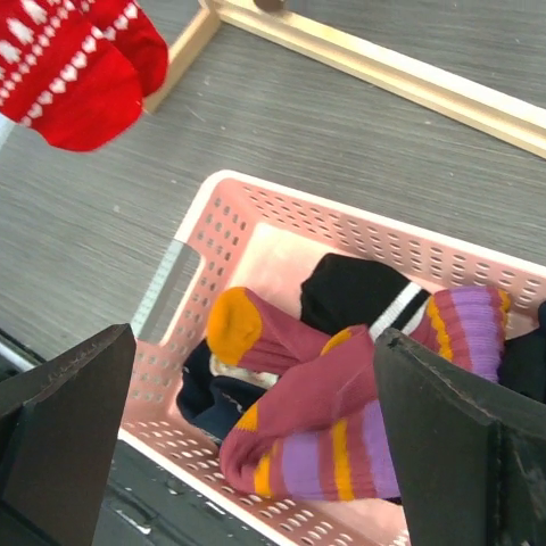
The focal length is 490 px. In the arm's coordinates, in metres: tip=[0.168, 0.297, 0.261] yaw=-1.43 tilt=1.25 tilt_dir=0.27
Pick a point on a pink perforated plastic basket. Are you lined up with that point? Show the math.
Pink perforated plastic basket: at (259, 228)
Spot straight below the gripper: (356, 399)
Offset right in the picture ~ -0.086 m
Offset up in the picture ~ 0.161 m
Picture right, in the arm's axes = (cos(yaw), sin(yaw)) = (cos(-1.43), sin(-1.43)) = (0.140, -0.990)
Picture up, in the arm's axes = (-sin(yaw), cos(yaw)) = (0.990, 0.140)
Move = offset right * picture right + offset up * picture up = -0.086 * (0.140, -0.990) + 0.161 * (0.990, 0.140) = (0.147, 0.108) m
Target = tip + move = (0.168, 0.297) + (0.147, 0.108) = (0.315, 0.405) m
Distance to move = sqrt(0.147**2 + 0.108**2) = 0.182 m
Lined up (within 0.02 m)? 0.182 >= 0.02, so no
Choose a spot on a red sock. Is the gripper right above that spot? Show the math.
Red sock: at (25, 50)
Spot straight below the gripper: (356, 399)
Offset right in the picture ~ -0.149 m
Offset up in the picture ~ 0.189 m
Picture right, in the arm's axes = (cos(yaw), sin(yaw)) = (cos(-1.43), sin(-1.43)) = (0.140, -0.990)
Picture up, in the arm's axes = (-sin(yaw), cos(yaw)) = (0.990, 0.140)
Move = offset right * picture right + offset up * picture up = -0.149 * (0.140, -0.990) + 0.189 * (0.990, 0.140) = (0.166, 0.174) m
Target = tip + move = (0.168, 0.297) + (0.166, 0.174) = (0.334, 0.471) m
Distance to move = sqrt(0.166**2 + 0.174**2) = 0.240 m
Lined up (within 0.02 m)? 0.240 >= 0.02, so no
